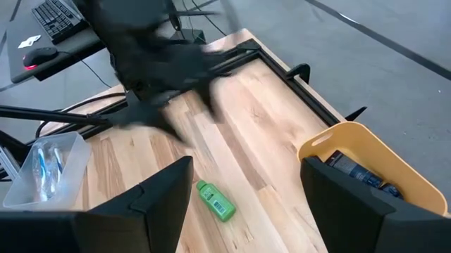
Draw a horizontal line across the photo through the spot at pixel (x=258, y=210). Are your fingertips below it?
No.

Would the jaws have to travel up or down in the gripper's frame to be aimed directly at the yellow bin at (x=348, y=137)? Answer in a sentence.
For pointing at the yellow bin at (x=348, y=137), the required vertical shift in the tool frame is down.

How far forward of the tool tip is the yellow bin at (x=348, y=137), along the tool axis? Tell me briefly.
About 333 mm, forward only.

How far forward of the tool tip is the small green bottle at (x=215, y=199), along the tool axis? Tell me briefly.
About 284 mm, forward only.

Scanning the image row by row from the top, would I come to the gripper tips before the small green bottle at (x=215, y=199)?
Yes.

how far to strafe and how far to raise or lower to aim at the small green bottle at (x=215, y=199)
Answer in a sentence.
Jog 33 mm to the left and 242 mm down.

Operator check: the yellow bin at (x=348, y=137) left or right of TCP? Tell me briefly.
Should be right.

